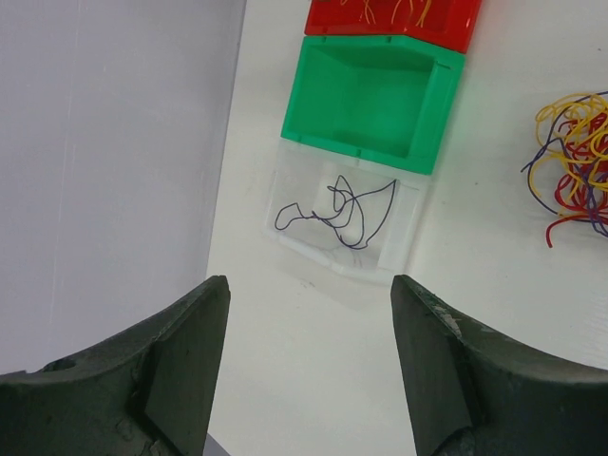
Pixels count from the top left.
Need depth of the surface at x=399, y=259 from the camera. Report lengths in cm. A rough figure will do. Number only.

43

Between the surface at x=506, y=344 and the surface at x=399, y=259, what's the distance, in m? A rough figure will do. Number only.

0.36

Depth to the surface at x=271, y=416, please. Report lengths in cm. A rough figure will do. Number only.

61

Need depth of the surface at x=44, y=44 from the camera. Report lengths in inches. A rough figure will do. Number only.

21

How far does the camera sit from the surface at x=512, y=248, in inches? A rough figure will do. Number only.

15

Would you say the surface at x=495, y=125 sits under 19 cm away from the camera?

No

